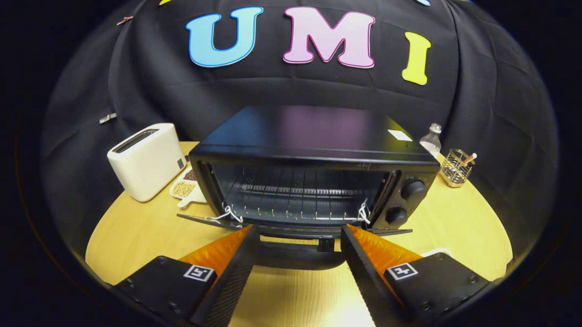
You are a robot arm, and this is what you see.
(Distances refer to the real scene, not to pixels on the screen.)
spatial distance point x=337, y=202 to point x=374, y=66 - 624 millimetres.
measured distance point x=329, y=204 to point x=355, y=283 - 167 millimetres.
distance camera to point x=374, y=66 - 548 millimetres.
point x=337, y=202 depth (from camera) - 306 millimetres.
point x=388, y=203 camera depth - 219 millimetres.
